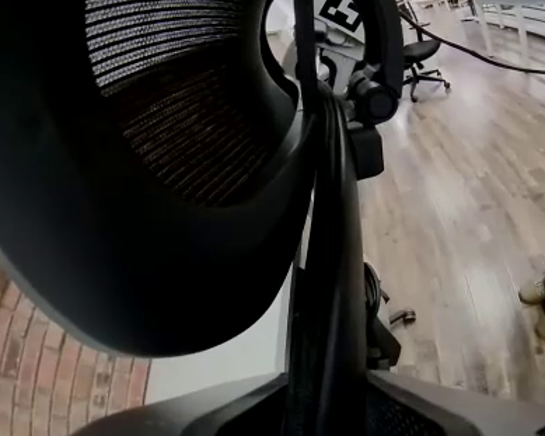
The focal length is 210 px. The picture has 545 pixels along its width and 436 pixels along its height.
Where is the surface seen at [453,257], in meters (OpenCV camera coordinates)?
(0.926, 0.165, 0.824)

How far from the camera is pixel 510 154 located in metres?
0.862

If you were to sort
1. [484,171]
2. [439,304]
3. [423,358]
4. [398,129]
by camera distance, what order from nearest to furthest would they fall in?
[423,358]
[439,304]
[484,171]
[398,129]

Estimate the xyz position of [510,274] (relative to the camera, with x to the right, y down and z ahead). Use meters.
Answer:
(1.083, 0.199, 0.561)

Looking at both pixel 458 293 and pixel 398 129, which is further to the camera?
pixel 398 129

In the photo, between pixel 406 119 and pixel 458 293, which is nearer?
pixel 458 293

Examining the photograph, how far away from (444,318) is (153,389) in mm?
1246

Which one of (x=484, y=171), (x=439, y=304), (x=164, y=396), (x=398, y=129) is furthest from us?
(x=398, y=129)

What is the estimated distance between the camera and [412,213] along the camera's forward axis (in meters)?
1.163

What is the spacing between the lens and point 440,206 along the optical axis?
104.7 cm

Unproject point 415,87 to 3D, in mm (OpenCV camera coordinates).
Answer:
(1618, -1721, 2114)

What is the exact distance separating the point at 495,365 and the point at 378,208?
118.9 cm

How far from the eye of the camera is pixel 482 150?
1.038 meters

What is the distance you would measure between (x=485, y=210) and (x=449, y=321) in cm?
68.8

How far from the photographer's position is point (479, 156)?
103.2cm

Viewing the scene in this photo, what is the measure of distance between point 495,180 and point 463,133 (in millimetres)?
590

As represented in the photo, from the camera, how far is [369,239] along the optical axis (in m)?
1.287

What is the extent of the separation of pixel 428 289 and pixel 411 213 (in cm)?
53.6

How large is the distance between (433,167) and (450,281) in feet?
2.944

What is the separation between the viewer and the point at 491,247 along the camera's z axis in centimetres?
70.0

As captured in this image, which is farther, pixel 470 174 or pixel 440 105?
pixel 440 105

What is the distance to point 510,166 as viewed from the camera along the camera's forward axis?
82.8 centimetres

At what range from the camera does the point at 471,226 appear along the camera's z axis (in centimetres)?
83.8
